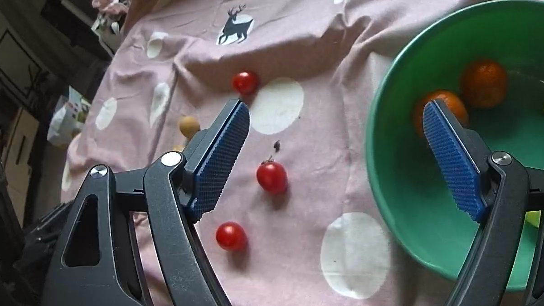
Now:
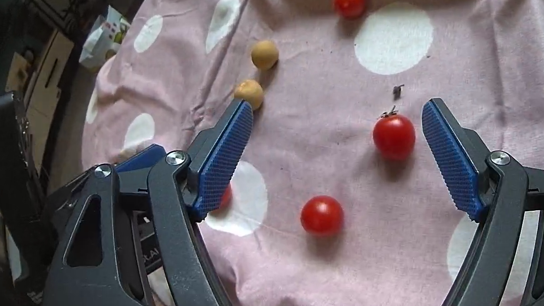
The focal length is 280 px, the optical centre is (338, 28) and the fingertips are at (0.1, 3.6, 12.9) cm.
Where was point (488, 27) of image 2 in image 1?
[339, 90]
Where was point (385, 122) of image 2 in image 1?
[262, 167]
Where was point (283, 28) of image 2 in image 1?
[203, 105]
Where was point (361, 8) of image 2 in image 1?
[253, 86]
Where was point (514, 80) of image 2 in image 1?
[357, 129]
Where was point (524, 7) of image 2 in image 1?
[365, 69]
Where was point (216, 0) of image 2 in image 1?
[154, 85]
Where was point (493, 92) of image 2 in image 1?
[343, 139]
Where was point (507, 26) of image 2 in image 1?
[352, 87]
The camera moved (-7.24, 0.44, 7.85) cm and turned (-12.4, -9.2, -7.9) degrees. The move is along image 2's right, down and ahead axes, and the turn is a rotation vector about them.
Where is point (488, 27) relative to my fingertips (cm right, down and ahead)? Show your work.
Same point in image 1: (339, 90)
Lens distortion: too large to triangulate
Depth by eye ≈ 19.0 cm
Right of the camera ≈ 11.3 cm
Down from the camera ≈ 0.0 cm
From the fingertips = (right, down, depth) − fingertips = (11.3, 0.0, 19.0) − (0.1, 3.6, 12.9) = (11.2, -3.6, 6.1) cm
Is that point where the fingertips would close? no
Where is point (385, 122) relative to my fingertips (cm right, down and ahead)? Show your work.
Same point in image 1: (262, 167)
Lens distortion: too large to triangulate
Depth by eye ≈ 16.8 cm
Right of the camera ≈ 3.0 cm
Down from the camera ≈ 6.0 cm
From the fingertips = (right, down, depth) − fingertips = (3.0, 6.0, 16.8) − (0.1, 3.6, 12.9) = (2.9, 2.4, 3.9) cm
Is that point where the fingertips would close? no
